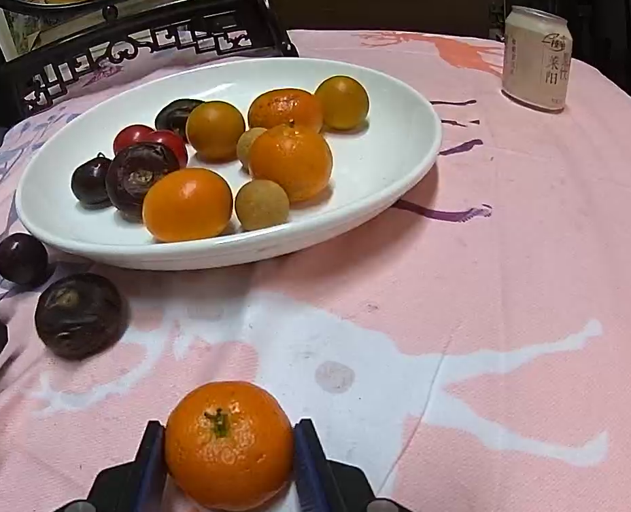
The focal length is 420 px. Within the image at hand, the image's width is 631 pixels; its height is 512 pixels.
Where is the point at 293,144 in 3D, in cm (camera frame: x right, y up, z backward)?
(-0.9, 5.3, -19.2)

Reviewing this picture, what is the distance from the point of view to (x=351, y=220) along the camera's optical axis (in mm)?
162

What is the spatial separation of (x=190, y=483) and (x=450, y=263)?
14.1 cm

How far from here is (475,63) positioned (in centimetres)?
42.6

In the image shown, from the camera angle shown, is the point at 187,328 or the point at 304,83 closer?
the point at 187,328

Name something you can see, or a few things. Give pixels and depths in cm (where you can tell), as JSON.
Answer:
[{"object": "small orange", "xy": [229, 443], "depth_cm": 9.7}, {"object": "white oval plate", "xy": [395, 155]}, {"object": "pink drink can", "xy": [536, 59], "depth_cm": 30.1}, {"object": "dark plum", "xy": [23, 259], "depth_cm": 17.8}]

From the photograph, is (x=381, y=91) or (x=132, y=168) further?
(x=381, y=91)

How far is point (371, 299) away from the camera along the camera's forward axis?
0.170 meters

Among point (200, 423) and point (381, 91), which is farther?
point (381, 91)

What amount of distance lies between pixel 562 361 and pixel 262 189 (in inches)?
5.67

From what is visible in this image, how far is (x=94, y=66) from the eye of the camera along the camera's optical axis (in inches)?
16.93

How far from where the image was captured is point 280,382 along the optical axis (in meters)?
0.141

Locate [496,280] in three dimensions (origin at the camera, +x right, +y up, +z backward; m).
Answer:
(0.081, -0.008, -0.173)

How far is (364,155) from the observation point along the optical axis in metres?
0.248

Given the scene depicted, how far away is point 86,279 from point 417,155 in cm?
16.5

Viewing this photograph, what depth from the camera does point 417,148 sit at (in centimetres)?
21.4

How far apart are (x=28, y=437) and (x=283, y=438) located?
0.106m

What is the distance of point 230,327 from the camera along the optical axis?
162 millimetres
